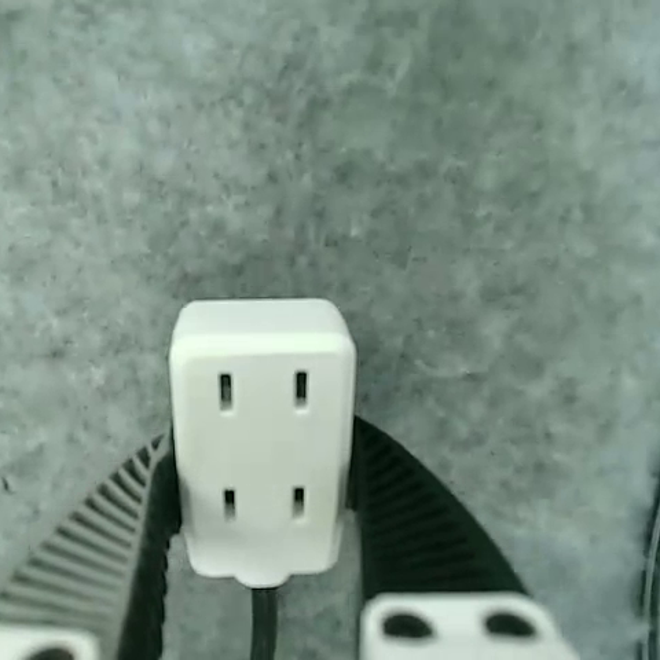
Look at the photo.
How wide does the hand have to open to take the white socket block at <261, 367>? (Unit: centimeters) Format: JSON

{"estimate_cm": 2.8}

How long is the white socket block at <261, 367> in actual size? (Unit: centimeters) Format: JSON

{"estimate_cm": 4.8}

